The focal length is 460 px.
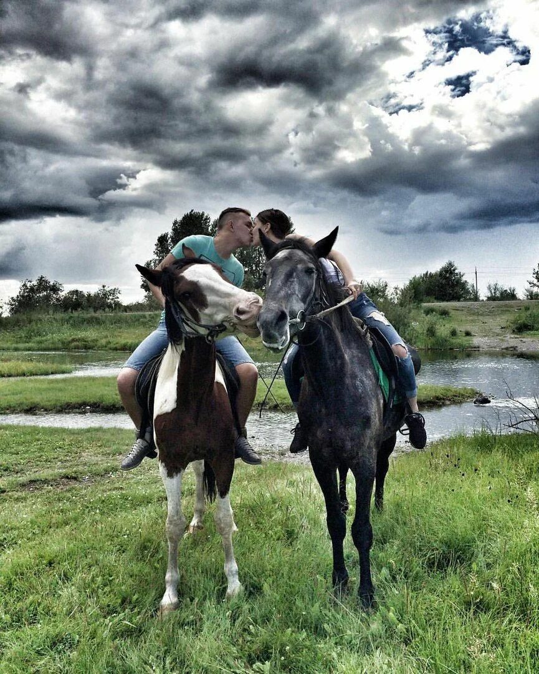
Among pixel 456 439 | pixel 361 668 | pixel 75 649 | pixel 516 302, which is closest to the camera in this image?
pixel 361 668

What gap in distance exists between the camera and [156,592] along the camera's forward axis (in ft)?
12.4

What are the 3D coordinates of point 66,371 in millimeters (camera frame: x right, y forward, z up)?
(-10215, 23219, -1739)

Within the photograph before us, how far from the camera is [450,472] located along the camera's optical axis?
614cm

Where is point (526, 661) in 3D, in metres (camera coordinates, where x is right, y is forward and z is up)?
(1.38, 2.47, -1.74)

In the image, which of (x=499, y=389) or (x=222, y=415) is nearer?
(x=222, y=415)

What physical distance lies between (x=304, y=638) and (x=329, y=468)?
1146mm

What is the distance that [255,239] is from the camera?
4094mm

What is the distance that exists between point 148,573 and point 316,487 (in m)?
2.85

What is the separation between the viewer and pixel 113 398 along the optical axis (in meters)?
16.2

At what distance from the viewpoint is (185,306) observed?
3.23 meters

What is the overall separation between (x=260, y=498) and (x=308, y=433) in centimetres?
220

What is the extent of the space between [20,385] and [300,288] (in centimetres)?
1853

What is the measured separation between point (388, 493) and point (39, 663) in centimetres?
381

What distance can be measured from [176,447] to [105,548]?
68.5 inches

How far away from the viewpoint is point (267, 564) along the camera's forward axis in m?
3.96

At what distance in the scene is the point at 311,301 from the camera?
3258mm

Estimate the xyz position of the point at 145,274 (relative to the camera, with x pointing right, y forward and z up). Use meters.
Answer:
(-0.87, 3.23, 0.44)

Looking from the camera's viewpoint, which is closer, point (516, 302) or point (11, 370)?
point (11, 370)

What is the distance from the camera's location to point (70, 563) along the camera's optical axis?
4.18 metres

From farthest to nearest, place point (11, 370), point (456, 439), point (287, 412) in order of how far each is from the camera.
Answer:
point (11, 370) > point (287, 412) > point (456, 439)

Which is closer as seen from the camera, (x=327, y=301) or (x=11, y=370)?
(x=327, y=301)

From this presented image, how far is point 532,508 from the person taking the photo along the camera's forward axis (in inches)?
162
